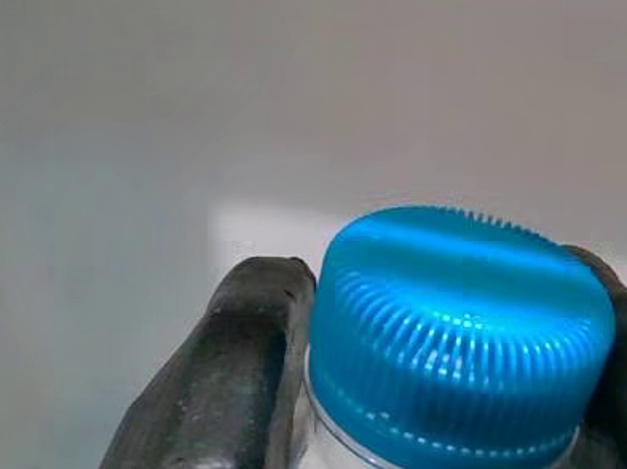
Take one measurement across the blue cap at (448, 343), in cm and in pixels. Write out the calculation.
Real span ≈ 2.9 cm
Endpoints: (313, 310), (596, 381)
Span in pixels = √((596 - 313)² + (381 - 310)²) = 292 px
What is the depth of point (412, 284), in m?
0.06
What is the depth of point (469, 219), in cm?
7.7
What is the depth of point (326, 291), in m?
0.07
